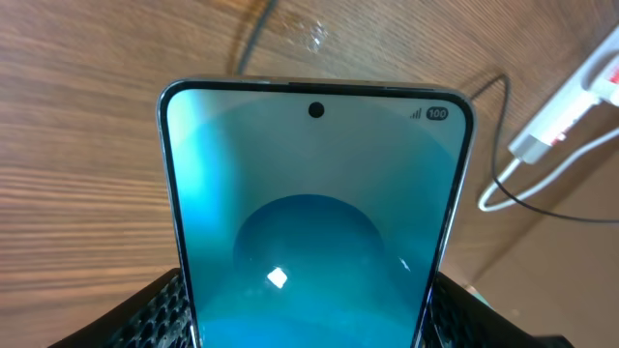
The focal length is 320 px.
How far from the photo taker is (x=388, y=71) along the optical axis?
24.2 cm

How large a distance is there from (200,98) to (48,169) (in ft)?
0.564

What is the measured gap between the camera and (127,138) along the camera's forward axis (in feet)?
0.620

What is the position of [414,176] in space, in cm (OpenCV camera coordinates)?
(2.4, 0.0, 7.3)

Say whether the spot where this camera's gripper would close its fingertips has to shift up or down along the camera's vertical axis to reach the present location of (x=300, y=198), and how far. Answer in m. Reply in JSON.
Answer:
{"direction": "up", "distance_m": 0.028}

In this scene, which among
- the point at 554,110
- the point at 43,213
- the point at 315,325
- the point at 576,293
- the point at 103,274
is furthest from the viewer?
the point at 576,293

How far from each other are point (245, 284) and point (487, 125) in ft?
1.173

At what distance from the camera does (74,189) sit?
0.640 feet

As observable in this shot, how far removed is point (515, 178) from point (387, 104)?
1.718 feet

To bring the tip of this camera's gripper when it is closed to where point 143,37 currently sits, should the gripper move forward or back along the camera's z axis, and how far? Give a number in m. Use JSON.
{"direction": "forward", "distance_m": 0.064}

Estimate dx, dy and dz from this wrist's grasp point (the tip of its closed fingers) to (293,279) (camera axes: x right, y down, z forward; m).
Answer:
(-0.004, -0.005, -0.010)

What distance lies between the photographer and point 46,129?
0.547 feet

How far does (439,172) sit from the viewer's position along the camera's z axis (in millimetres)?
73

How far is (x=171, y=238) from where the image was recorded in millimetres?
257

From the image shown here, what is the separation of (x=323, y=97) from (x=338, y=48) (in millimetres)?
160

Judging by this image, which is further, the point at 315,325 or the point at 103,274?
the point at 103,274

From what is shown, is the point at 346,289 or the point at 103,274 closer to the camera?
the point at 346,289

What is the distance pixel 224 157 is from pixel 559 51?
0.396 metres

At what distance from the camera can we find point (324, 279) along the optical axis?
0.085 meters

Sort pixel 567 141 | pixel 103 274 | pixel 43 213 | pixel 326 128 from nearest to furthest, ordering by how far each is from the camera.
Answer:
pixel 326 128 → pixel 43 213 → pixel 103 274 → pixel 567 141

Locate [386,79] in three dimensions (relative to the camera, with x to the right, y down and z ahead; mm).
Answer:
(60, -75, 247)

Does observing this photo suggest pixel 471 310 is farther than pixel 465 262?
No

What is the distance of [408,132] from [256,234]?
0.146ft

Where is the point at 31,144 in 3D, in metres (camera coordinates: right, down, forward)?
(-0.151, -0.017, 0.168)

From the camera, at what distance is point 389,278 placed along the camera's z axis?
85 millimetres

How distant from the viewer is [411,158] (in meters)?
0.072

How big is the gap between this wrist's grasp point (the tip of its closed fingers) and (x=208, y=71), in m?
0.143
